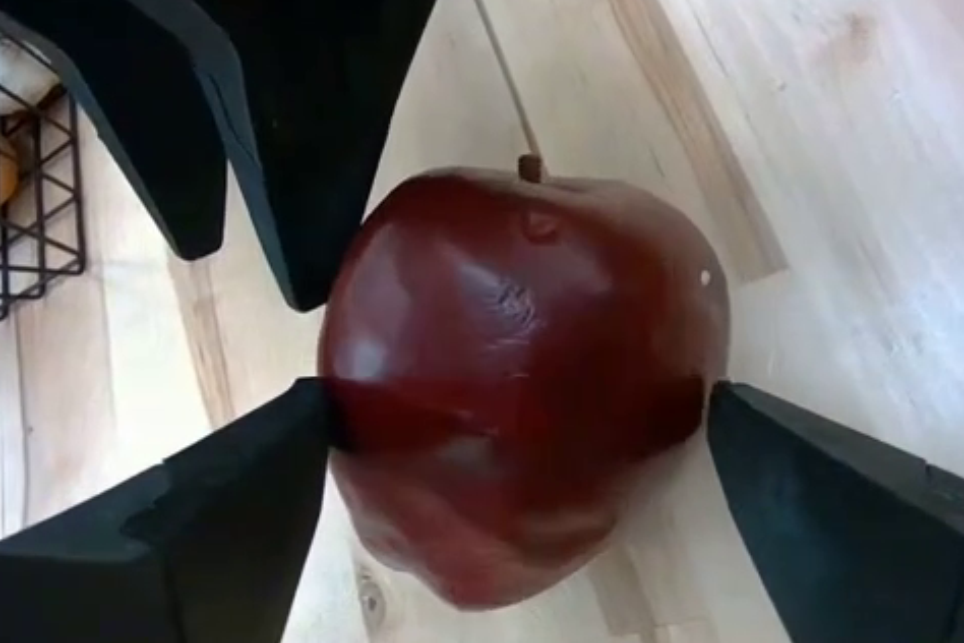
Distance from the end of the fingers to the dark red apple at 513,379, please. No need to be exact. 2 centimetres
